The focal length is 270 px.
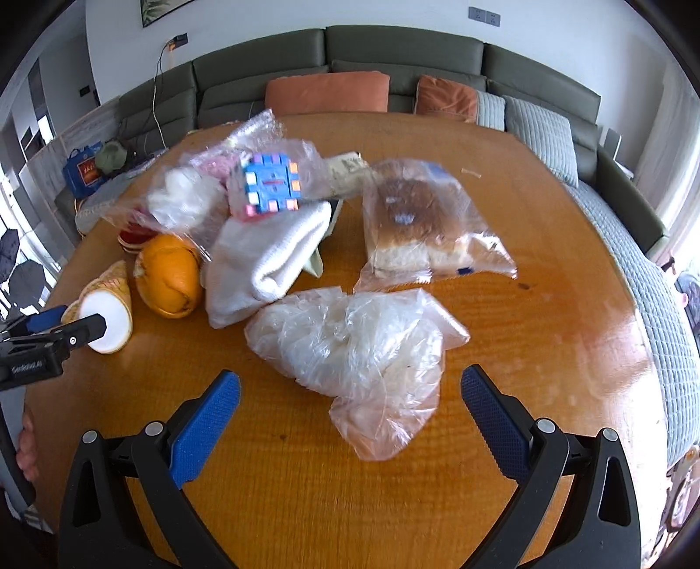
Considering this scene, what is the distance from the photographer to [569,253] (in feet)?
0.755

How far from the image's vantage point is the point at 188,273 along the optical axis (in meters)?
0.166

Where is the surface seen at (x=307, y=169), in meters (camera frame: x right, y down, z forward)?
(-0.034, -0.099, 0.193)

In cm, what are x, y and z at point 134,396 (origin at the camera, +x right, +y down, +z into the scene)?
(-16.2, 7.6, 14.3)

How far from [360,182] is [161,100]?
68.24 inches

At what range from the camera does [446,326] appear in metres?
0.146

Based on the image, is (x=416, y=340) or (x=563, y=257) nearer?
(x=416, y=340)

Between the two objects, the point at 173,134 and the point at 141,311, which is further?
the point at 173,134

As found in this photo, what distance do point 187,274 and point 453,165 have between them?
1.125ft

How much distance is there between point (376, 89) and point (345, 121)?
0.716 m

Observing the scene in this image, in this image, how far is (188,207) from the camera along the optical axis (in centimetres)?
15.2

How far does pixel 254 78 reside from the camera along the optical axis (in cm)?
94.6

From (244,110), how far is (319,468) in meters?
1.428

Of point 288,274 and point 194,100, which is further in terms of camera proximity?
point 194,100

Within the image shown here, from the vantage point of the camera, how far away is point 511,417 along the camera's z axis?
2.65 inches

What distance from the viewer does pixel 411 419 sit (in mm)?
123

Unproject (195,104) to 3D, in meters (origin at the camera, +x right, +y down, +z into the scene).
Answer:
(-0.880, -1.088, 1.049)

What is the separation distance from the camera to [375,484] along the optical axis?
121 mm

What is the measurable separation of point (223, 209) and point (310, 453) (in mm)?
189

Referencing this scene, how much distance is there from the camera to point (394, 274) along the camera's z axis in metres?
0.183

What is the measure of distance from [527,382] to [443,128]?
0.460m

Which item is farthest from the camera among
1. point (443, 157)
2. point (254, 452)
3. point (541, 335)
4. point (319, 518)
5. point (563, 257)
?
point (443, 157)

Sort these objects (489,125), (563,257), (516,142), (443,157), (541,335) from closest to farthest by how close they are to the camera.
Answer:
(541,335) < (563,257) < (443,157) < (516,142) < (489,125)
